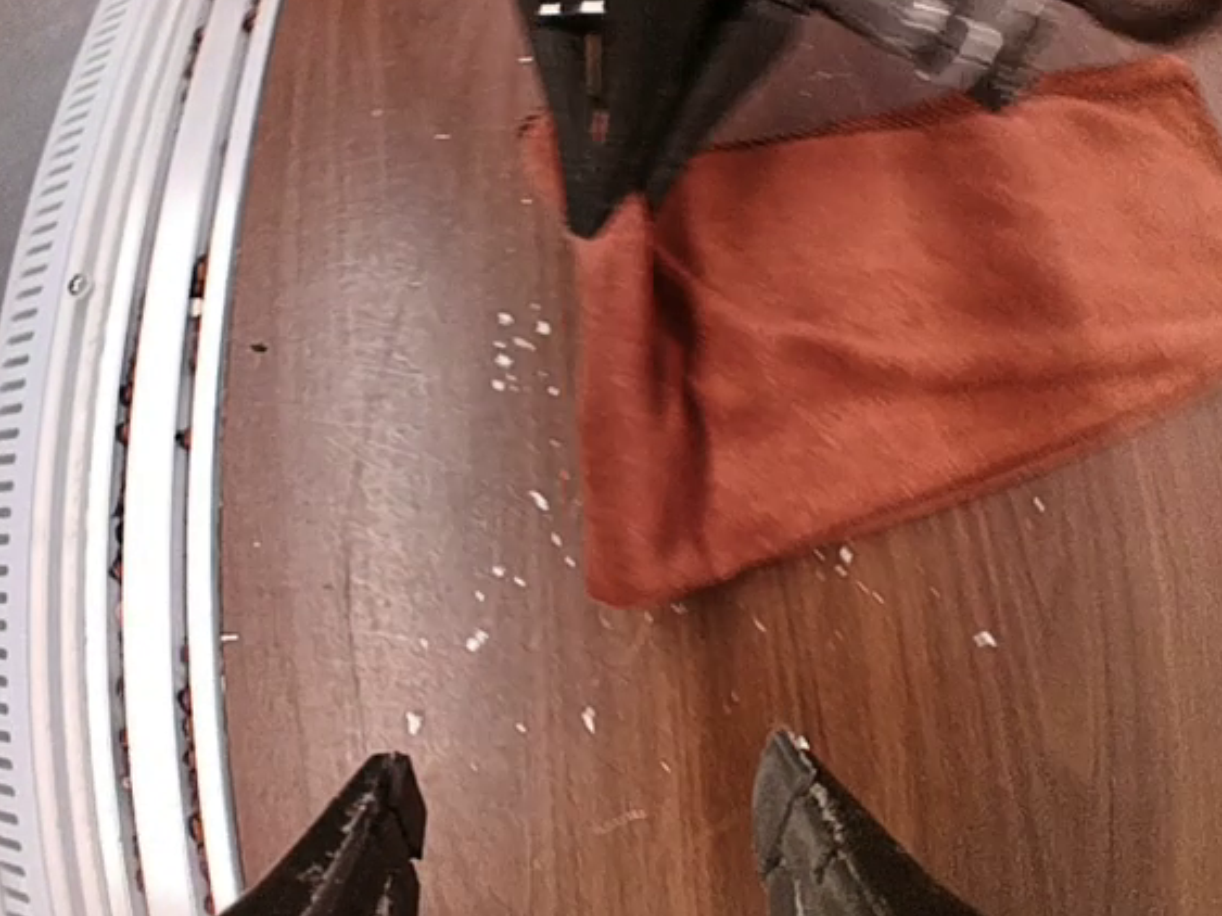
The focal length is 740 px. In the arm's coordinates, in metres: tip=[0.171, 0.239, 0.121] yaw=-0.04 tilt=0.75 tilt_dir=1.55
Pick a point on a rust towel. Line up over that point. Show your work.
Rust towel: at (877, 320)
Spot straight below the gripper: (599, 716)
Gap right in the image ~ 0.091 m
Gap up in the image ~ 0.117 m
Image right, in the arm's axes = (cos(yaw), sin(yaw)) = (cos(-0.04), sin(-0.04)) = (0.999, -0.040)
Image up, in the arm's axes = (-sin(yaw), cos(yaw)) = (0.040, 0.999)
Move = gap right * image right + gap up * image up = 0.091 * (0.999, -0.040) + 0.117 * (0.040, 0.999) = (0.096, 0.113) m
New position = tip + move = (0.171, 0.239) + (0.096, 0.113) = (0.267, 0.352) m
Length of the move = sqrt(0.096**2 + 0.113**2) = 0.148 m
Lined up before moving (within 0.02 m)? 0.148 >= 0.02, so no
